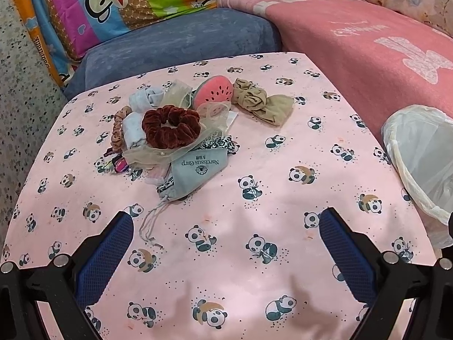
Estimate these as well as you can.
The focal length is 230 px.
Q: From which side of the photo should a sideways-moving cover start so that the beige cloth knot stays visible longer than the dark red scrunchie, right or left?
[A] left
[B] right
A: A
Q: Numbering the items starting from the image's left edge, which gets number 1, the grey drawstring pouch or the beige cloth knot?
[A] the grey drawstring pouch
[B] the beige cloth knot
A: A
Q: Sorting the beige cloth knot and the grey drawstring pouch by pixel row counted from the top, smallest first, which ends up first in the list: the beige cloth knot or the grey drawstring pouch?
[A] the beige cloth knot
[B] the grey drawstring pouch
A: A
